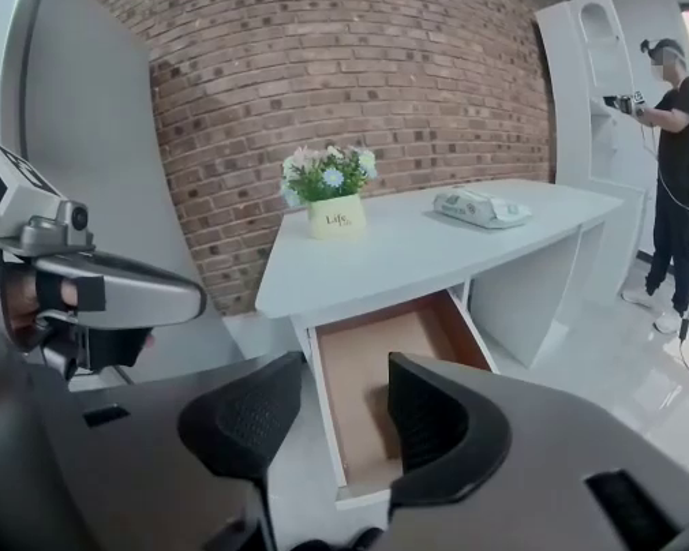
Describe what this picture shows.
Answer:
A gripper's two dark fingers are in front of a white desk against a brick wall, with an open drawer, a pot of flowers and a soft white packet, while a person stands at the right.
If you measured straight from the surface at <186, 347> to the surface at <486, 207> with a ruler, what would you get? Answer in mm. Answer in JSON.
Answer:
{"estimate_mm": 839}
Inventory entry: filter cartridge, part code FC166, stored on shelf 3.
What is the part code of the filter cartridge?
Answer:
The part code is FC166.
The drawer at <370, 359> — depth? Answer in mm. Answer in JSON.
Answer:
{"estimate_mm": 428}
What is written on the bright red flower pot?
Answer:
The pot is pale yellow; it says "Life".
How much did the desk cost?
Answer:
I can't tell the desk's price from a photo.
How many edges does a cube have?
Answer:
Twelve edges
